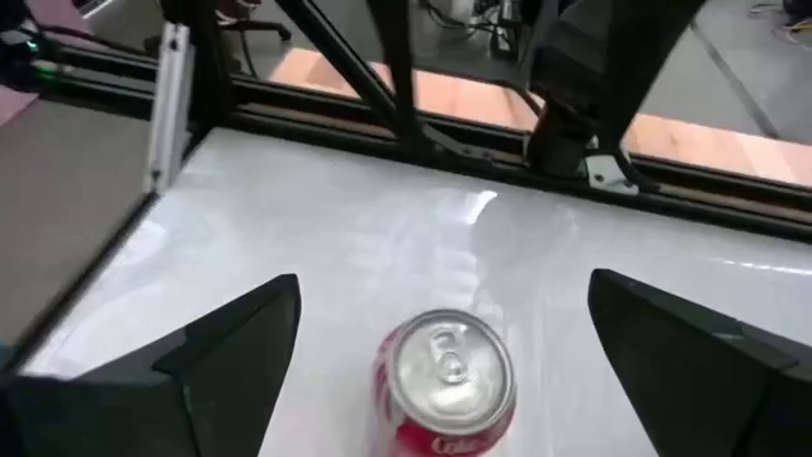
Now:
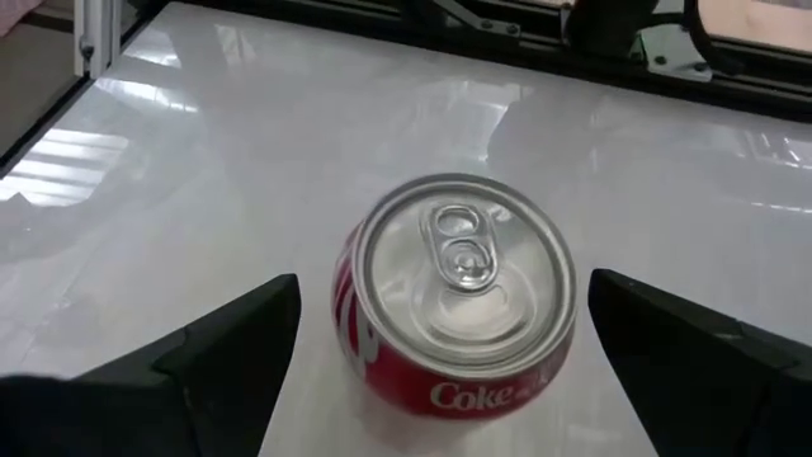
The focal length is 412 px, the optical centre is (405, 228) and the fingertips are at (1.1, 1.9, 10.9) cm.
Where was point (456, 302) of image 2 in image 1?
[446, 390]
